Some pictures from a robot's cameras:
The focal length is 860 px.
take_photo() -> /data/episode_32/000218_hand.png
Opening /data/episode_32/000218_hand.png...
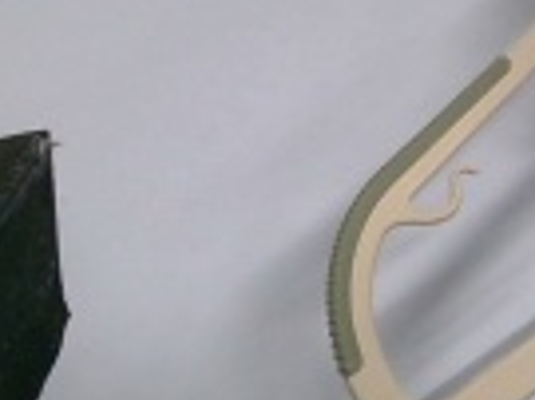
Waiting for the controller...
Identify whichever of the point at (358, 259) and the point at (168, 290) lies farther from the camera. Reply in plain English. Farther: the point at (168, 290)
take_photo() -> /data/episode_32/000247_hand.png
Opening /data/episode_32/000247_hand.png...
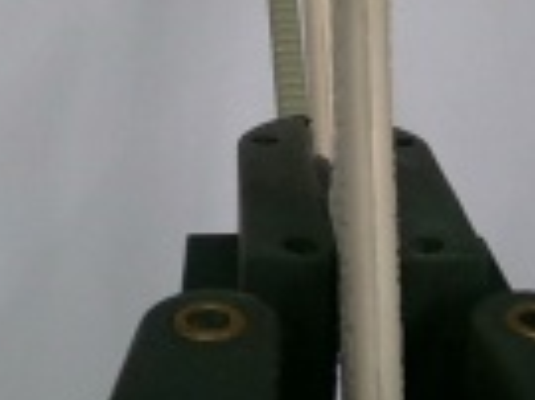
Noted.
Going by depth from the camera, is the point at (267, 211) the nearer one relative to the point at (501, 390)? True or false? false
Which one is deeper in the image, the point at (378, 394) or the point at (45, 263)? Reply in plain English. The point at (45, 263) is the more distant one.
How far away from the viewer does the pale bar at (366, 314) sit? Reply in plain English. Estimated at 0.078 m.
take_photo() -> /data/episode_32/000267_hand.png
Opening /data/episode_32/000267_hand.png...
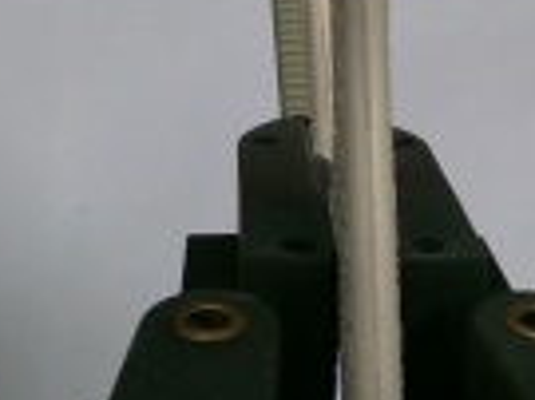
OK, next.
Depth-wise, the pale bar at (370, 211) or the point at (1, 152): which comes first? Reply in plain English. The closer one is the pale bar at (370, 211).
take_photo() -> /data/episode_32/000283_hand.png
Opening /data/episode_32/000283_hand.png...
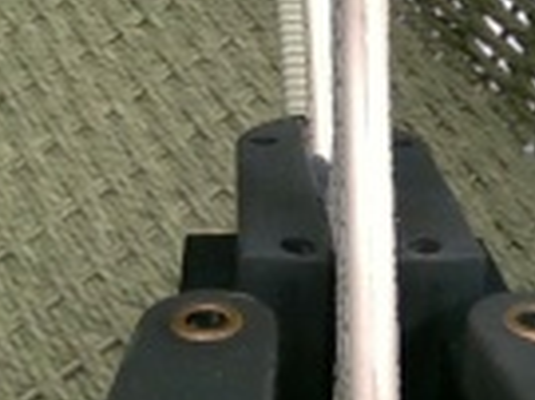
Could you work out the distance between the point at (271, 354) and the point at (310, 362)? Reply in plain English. My estimate is 0.014 m.
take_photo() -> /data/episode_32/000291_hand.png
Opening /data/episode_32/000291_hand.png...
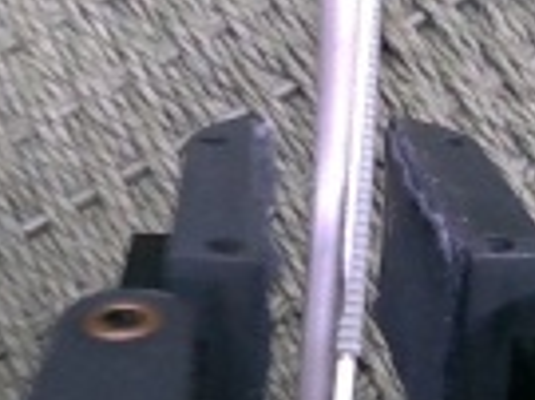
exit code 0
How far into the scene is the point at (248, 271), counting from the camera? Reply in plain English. 0.081 m, roughly.
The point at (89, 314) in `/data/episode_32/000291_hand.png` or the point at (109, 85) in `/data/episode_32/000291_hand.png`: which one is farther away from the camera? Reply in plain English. The more distant is the point at (109, 85) in `/data/episode_32/000291_hand.png`.
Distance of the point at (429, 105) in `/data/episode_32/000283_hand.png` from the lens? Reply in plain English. Around 0.305 m.
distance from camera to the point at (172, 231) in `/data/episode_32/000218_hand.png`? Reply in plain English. 0.287 m or so.
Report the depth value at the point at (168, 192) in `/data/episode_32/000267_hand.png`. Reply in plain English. 0.338 m.
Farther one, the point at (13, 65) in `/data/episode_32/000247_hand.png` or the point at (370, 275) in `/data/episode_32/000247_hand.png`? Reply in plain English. It would be the point at (13, 65) in `/data/episode_32/000247_hand.png`.
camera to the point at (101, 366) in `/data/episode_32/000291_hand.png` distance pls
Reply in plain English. Approximately 0.071 m.
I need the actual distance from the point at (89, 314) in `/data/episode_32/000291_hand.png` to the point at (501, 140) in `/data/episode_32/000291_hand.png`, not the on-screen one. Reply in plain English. Estimated: 0.146 m.
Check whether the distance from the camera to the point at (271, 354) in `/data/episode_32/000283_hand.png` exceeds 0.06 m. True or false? true
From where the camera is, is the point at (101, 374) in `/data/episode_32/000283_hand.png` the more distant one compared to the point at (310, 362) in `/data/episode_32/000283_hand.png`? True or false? true
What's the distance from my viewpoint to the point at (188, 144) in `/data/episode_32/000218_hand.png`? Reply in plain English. Somewhere near 0.311 m.
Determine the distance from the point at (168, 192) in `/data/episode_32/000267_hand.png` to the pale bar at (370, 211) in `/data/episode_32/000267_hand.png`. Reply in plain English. About 0.266 m apart.
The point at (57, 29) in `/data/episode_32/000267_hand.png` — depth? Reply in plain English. Somewhere near 0.371 m.
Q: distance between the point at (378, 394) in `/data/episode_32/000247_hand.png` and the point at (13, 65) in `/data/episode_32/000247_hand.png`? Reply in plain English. My estimate is 0.166 m.
